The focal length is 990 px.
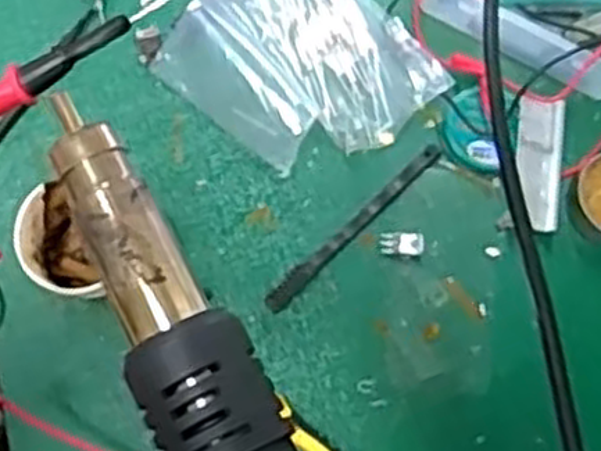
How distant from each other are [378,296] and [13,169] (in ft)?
0.899

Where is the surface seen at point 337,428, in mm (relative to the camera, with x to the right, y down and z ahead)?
(24, 134, 674)

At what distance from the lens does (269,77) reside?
27.38 inches

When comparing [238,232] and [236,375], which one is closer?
[236,375]

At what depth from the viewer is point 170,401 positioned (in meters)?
0.266

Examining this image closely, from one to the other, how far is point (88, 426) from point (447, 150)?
0.316 metres

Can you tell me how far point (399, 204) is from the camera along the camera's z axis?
0.711 meters

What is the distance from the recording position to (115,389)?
0.669 meters

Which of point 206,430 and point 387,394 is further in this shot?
point 387,394

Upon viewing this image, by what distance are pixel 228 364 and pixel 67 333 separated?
429mm

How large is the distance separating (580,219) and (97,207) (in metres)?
0.505

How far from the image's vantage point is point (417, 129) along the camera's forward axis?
72.0 cm

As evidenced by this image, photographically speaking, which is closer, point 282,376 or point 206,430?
point 206,430

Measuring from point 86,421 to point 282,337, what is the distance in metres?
0.141

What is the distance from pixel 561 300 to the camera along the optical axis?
28.15 inches

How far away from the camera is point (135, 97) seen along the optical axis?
71.9cm

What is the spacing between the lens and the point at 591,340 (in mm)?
711

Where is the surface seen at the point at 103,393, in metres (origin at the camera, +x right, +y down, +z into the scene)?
(-0.132, 0.112, 0.668)

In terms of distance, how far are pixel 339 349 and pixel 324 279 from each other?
48 millimetres

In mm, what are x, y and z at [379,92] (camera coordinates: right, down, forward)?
(57, -97, 718)

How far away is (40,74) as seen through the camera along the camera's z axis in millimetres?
304
